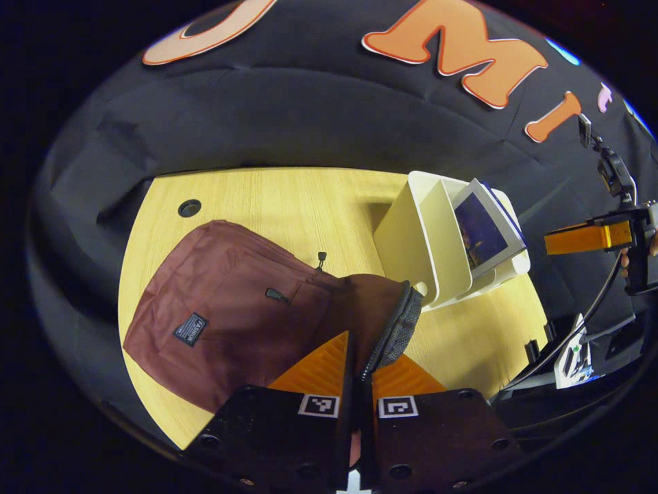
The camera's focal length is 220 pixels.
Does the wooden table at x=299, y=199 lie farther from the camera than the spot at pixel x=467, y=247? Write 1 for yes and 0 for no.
1

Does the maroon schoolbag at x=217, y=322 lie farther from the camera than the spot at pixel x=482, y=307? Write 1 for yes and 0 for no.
0

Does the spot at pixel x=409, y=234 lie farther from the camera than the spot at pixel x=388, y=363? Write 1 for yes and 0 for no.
1

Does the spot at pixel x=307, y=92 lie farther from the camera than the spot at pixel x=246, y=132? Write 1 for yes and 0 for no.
0

